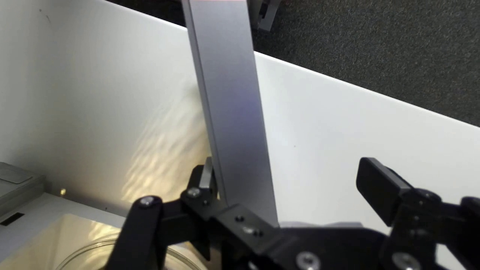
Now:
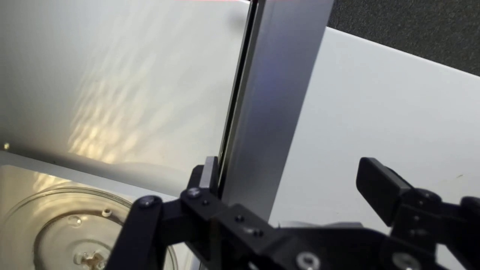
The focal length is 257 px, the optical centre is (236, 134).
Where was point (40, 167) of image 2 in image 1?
[96, 215]
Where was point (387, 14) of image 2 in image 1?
[404, 52]
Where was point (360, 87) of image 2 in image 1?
[409, 147]
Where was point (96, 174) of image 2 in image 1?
hidden
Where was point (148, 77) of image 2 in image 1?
[206, 132]
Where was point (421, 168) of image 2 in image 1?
hidden
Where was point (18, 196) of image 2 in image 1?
[73, 244]
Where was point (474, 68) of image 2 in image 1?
out of view
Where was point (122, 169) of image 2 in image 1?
hidden
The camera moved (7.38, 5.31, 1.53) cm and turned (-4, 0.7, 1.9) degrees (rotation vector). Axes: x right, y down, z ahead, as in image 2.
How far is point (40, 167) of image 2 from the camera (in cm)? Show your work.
Same point in image 1: (96, 215)
Lens distortion: small
Without the rotation = (96, 215) rotated by (4, -0.7, -1.9) degrees = (97, 201)
Disparity in x = 97 - 40 = 57 px
Pixels from centre = 97 - 236 = -139 px
Depth = (focal length * move right - pixels from centre * move ahead) / disparity = (257 * 7.38 - (-139) * 1.53) / 57 = (1896.66 - (-212.67)) / 57 = 2109.33 / 57 = 37.0 cm
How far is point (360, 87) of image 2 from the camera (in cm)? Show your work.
Same point in image 1: (409, 147)
Lens distortion: small
Without the rotation = (409, 147) rotated by (4, -0.7, -1.9) degrees = (404, 123)
Disparity in x = 404 - 360 = 44 px
Pixels from centre = 404 - 236 = 168 px
Depth = (focal length * move right - pixels from centre * move ahead) / disparity = (257 * 7.38 - 168 * 1.53) / 44 = (1896.66 - 257.04) / 44 = 1639.62 / 44 = 37.3 cm
